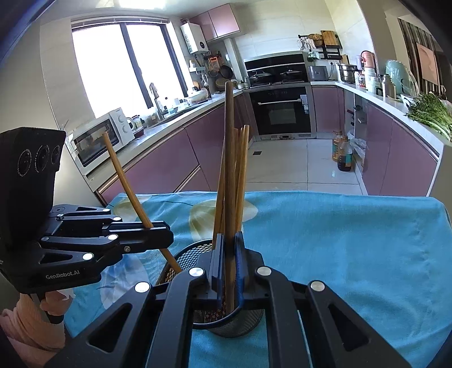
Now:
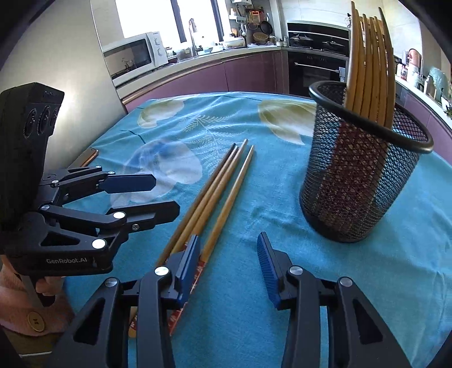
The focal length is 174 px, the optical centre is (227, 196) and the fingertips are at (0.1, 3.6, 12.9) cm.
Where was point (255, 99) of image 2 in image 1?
[188, 204]
